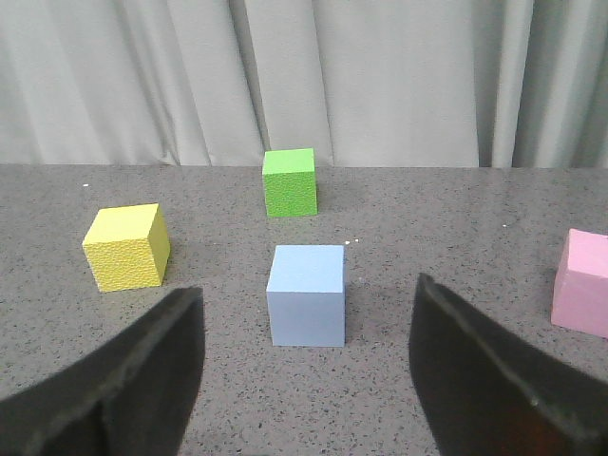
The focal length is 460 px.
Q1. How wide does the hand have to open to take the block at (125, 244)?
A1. roughly 8.3 cm

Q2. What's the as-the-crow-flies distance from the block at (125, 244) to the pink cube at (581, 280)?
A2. Somewhere around 38.7 cm.

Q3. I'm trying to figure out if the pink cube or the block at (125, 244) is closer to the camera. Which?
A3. the pink cube

